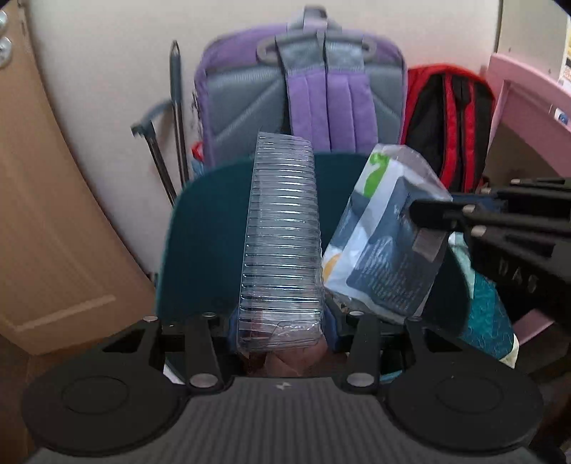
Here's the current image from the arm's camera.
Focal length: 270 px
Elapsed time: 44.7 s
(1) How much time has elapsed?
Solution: The elapsed time is 44.7 s.
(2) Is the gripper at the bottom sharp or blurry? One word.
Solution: Sharp
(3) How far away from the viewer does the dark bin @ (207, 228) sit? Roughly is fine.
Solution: Looks like 291 mm.
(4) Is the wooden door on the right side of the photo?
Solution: No, the wooden door is on the left side.
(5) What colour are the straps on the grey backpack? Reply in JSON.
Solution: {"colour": "purple"}
